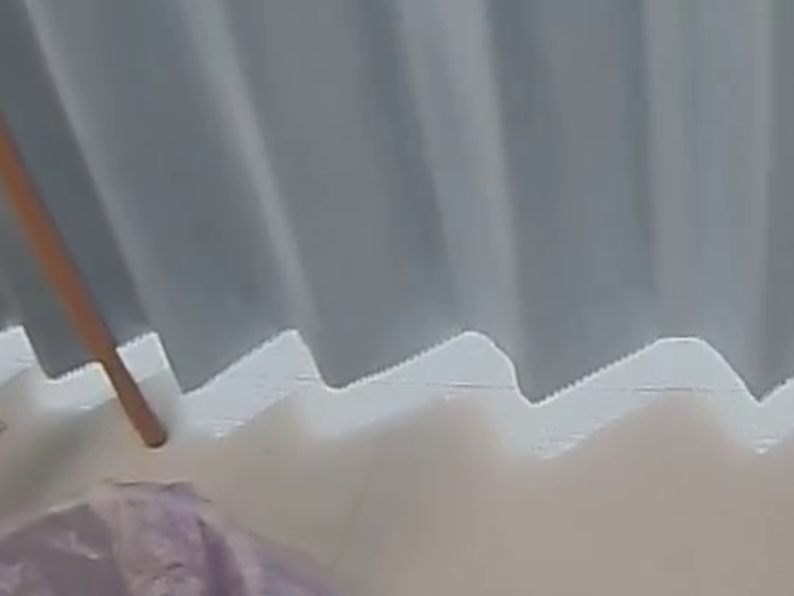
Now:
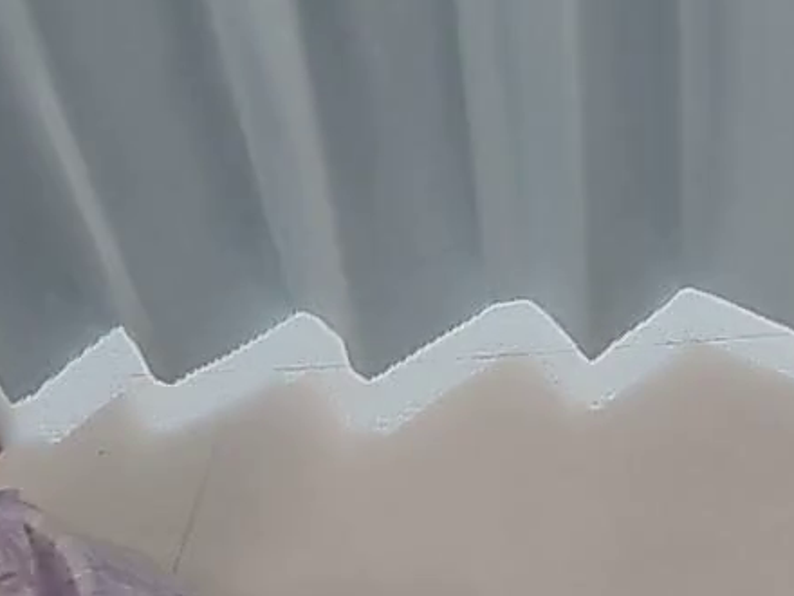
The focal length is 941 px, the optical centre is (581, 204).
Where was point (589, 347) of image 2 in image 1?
[757, 387]
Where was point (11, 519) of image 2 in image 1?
[184, 511]
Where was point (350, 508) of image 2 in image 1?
[508, 527]
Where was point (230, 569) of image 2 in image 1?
[384, 577]
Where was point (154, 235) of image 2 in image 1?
[335, 245]
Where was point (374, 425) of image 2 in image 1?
[537, 447]
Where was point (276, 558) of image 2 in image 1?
[431, 570]
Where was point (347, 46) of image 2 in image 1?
[539, 73]
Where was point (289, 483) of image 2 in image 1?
[449, 497]
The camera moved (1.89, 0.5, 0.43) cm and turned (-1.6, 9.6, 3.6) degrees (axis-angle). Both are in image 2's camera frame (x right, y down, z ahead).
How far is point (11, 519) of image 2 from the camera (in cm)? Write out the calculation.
Same point in image 1: (184, 511)
Lens distortion: too large to triangulate
Estimated depth ≈ 45.7 cm
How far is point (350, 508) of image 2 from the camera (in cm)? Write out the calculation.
Same point in image 1: (508, 527)
Lens distortion: too large to triangulate
Estimated depth ≈ 76.0 cm
